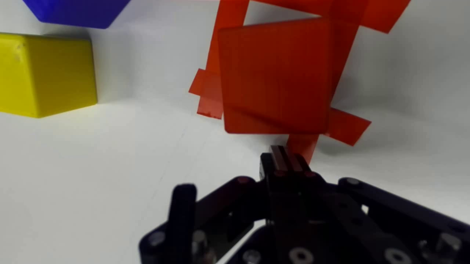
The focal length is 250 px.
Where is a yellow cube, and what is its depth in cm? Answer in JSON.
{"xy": [55, 73], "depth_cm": 16.2}
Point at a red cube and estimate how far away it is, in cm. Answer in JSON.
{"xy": [275, 76], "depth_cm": 11.0}
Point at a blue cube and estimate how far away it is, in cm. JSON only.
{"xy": [79, 11], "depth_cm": 14.6}
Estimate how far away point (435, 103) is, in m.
0.141
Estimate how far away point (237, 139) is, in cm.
17.8
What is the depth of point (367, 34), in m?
0.140
